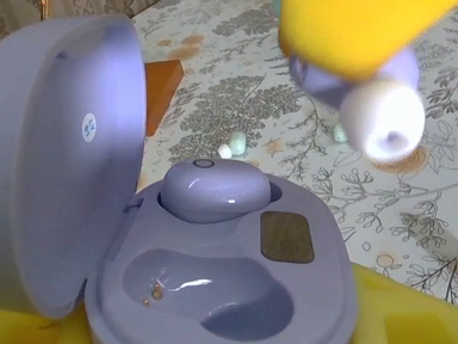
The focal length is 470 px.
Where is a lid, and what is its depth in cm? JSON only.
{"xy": [50, 135], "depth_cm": 7.2}
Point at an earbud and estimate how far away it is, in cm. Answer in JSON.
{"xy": [204, 191], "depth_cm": 8.2}
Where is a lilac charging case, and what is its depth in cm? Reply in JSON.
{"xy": [230, 312], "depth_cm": 6.6}
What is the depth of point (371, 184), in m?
0.309
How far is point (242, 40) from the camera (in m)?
0.566
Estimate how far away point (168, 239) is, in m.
0.076
